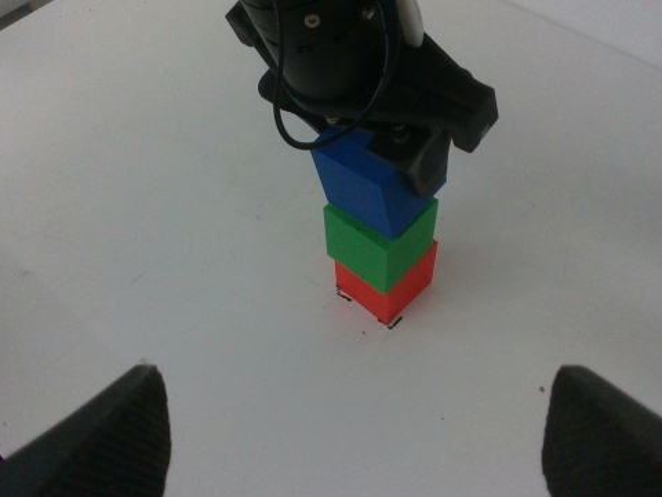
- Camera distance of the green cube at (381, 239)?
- 370 mm
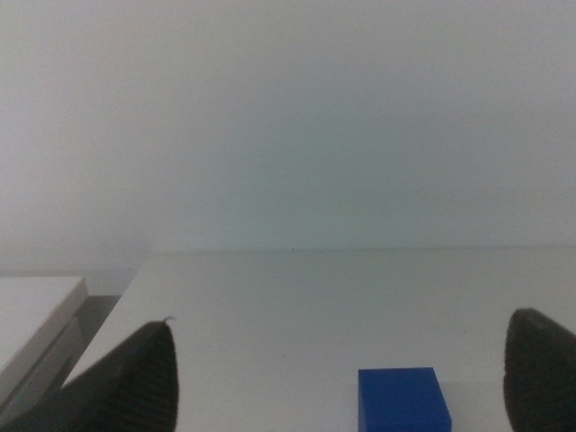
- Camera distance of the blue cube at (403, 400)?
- 332 mm
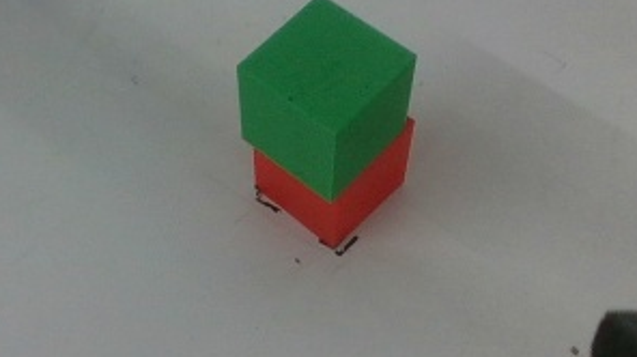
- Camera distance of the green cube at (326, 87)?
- 376 mm
